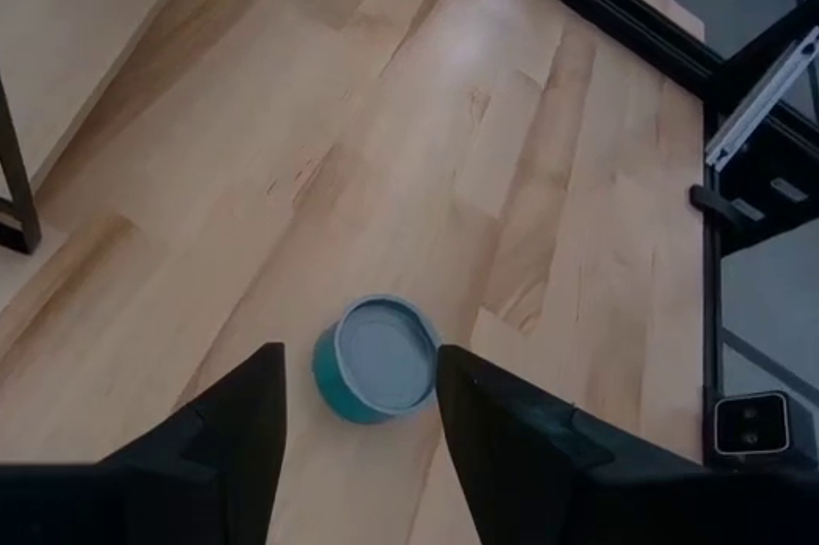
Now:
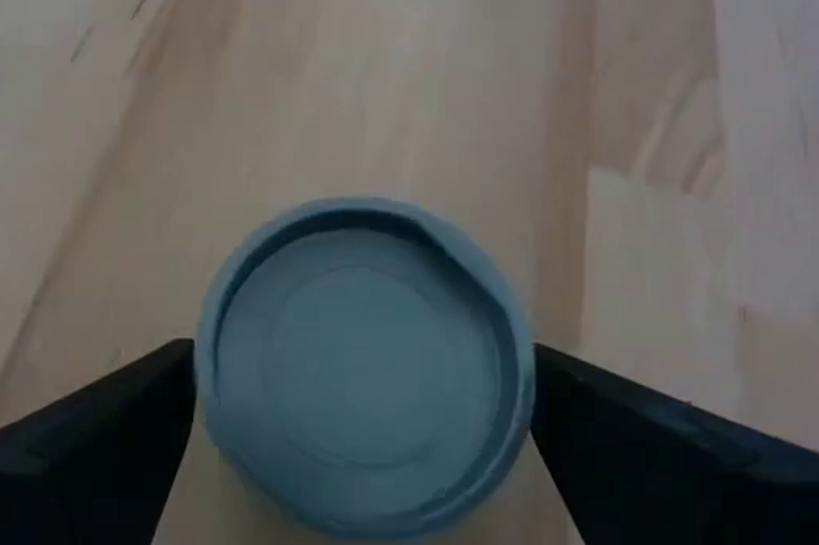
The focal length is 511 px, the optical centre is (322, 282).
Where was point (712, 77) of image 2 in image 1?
[545, 281]
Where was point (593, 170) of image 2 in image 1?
[481, 309]
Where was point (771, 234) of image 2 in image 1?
[550, 359]
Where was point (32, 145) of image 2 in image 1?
[246, 229]
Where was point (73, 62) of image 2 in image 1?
[267, 195]
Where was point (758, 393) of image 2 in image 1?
hidden
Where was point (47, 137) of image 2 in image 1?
[252, 228]
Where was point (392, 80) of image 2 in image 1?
[403, 243]
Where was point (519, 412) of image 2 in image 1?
[430, 387]
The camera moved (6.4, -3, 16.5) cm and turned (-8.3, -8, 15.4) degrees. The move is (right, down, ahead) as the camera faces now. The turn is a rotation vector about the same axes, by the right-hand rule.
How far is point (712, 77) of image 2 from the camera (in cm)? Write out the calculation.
Same point in image 1: (545, 281)
Lens distortion: small
Without the rotation = (545, 281) rotated by (8.3, 8, -15.4) degrees = (621, 129)
Disparity in x = 621 - 712 = -91 px
Pixels from centre = 621 - 322 = 299 px
Depth = (focal length · move right - pixels from centre · move ahead) / disparity = (511 · 6.4 - 299 · 16.5) / (-91) = (3270.4 - 4933.5) / (-91) = -1663.1 / (-91) = 18.3 cm
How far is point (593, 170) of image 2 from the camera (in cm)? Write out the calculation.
Same point in image 1: (481, 309)
Lens distortion: small
Without the rotation = (481, 309) rotated by (8.3, 8, -15.4) degrees = (556, 179)
Disparity in x = 556 - 593 = -37 px
Pixels from centre = 556 - 322 = 234 px
Depth = (focal length · move right - pixels from centre · move ahead) / disparity = (511 · 6.4 - 234 · 16.5) / (-37) = (3270.4 - 3861) / (-37) = -590.6 / (-37) = 16.0 cm
